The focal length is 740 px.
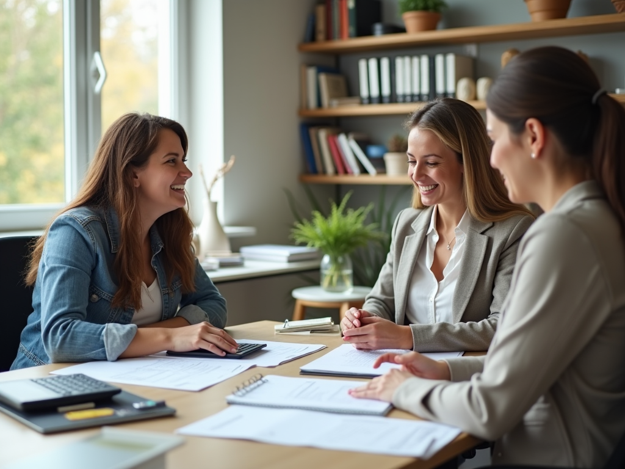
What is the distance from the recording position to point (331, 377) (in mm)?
1564

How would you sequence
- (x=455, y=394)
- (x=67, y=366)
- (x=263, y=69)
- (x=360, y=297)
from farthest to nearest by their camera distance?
(x=263, y=69), (x=360, y=297), (x=67, y=366), (x=455, y=394)

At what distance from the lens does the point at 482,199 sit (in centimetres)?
208

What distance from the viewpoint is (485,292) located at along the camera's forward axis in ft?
6.58

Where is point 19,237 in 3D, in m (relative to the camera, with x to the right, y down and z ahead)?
(-0.83, 0.01, 2.09)

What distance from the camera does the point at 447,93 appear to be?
389cm

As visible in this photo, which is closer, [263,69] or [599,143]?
[599,143]

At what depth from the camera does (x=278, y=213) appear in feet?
13.8

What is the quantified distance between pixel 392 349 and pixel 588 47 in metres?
2.48

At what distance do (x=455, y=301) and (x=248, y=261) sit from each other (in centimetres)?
188

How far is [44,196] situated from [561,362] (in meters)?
2.73

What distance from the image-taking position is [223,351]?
1.76 m

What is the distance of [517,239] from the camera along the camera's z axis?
6.59ft

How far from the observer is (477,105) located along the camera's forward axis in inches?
147

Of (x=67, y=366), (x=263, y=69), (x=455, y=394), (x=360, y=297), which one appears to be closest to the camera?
(x=455, y=394)

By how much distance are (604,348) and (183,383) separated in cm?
81

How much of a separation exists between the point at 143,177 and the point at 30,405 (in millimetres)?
968

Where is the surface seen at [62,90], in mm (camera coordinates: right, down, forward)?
(-1138, -655, 3385)

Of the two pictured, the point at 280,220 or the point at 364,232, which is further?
the point at 280,220

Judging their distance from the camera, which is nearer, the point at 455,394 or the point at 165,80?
the point at 455,394

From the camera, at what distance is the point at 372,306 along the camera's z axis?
2197mm

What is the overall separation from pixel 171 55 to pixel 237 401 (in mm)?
2871

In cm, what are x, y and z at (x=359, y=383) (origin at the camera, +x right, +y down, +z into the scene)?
(9, 30, 151)
